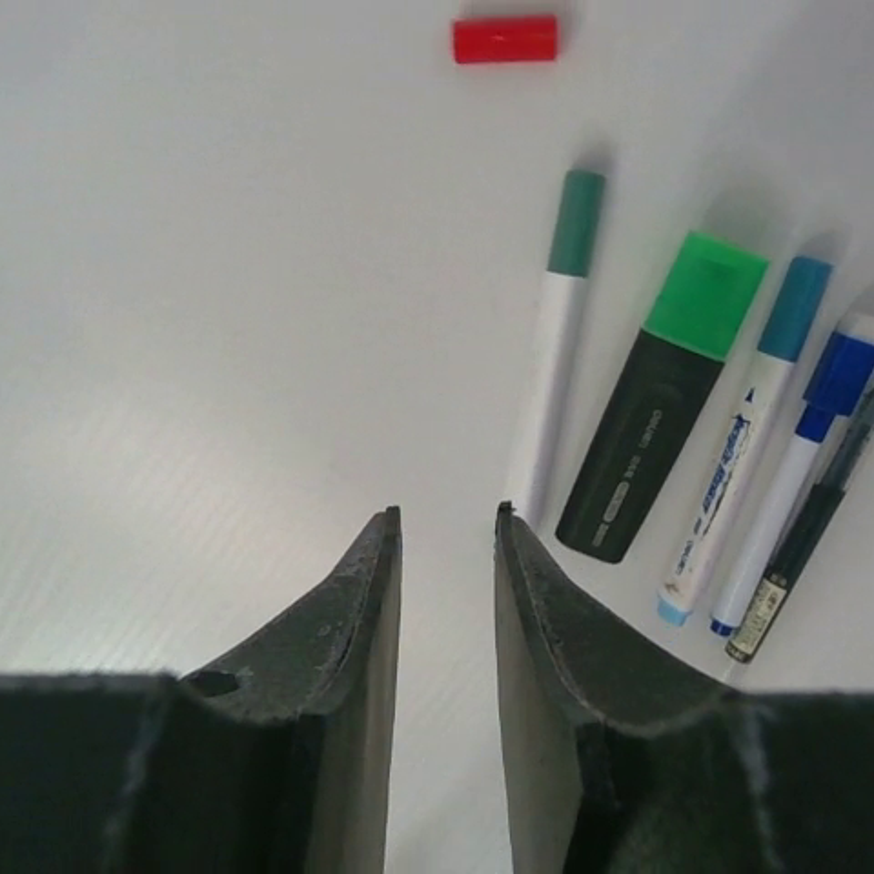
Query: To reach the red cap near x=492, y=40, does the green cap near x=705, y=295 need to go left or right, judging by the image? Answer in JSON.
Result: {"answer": "left"}
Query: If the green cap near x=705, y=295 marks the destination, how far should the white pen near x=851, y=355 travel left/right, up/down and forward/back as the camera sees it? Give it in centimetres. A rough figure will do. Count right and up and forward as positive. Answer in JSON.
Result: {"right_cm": -4, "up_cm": 2, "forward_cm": 0}
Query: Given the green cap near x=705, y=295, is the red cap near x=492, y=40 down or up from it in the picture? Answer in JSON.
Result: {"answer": "up"}
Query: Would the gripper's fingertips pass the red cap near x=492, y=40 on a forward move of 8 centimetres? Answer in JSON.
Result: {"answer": false}
